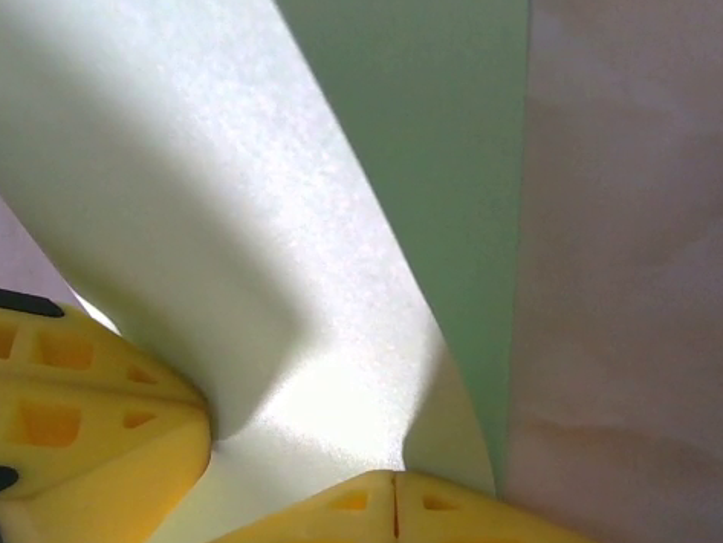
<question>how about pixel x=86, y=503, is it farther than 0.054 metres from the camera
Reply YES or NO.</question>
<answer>YES</answer>
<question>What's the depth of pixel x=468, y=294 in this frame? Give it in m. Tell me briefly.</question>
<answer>Maybe 0.075 metres.</answer>
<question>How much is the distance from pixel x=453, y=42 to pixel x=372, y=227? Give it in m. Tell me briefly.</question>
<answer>The distance is about 0.025 metres.</answer>
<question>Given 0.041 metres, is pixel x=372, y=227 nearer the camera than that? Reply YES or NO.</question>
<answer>NO</answer>
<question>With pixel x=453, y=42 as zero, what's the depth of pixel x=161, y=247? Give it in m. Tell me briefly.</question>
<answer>Pixel x=161, y=247 is 0.044 metres farther back.</answer>
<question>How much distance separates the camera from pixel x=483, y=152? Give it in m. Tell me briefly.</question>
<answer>0.069 metres or so.</answer>
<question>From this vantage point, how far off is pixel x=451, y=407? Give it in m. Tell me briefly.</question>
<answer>I'd estimate 0.081 metres.</answer>
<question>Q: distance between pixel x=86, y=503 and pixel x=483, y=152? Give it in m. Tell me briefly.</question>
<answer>I'd say 0.080 metres.</answer>
